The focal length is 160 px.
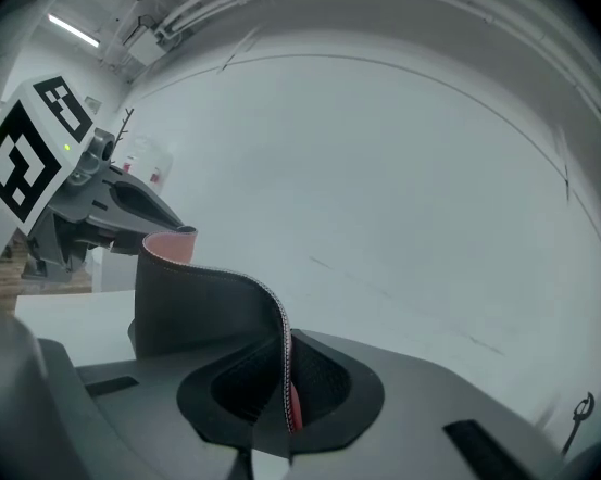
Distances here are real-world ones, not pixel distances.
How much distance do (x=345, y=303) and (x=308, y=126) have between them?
27.22 inches

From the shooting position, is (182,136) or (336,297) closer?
(336,297)

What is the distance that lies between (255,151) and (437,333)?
3.253 feet

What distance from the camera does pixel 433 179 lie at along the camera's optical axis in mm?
468

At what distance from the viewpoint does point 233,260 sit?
635mm

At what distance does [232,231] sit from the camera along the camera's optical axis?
0.65m

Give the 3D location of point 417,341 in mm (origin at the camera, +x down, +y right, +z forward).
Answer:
(340, 404, 433)

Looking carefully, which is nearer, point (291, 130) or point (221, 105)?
point (291, 130)

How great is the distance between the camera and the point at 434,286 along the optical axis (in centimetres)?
44.2

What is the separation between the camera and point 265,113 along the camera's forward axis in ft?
2.16

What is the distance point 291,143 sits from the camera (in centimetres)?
61.1

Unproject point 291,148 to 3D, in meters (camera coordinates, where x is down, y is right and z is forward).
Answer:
(-0.368, -0.032, 0.610)

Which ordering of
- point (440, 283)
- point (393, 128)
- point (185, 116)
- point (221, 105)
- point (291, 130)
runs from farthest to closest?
point (185, 116) > point (221, 105) > point (291, 130) > point (393, 128) > point (440, 283)

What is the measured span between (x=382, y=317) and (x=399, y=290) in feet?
0.35

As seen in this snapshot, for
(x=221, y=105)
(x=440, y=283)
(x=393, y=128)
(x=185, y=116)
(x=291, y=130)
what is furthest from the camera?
(x=185, y=116)

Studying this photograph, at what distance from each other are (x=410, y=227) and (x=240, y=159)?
0.72 metres

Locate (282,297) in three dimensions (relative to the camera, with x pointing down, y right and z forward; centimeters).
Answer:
(20.7, -6.6, 56.8)

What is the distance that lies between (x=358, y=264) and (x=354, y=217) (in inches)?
6.08

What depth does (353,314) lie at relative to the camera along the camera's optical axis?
502 mm

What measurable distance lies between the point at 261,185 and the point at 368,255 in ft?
1.57

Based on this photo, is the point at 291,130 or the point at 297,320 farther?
the point at 291,130

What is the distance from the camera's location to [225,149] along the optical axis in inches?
27.49

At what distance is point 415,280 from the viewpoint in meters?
0.46
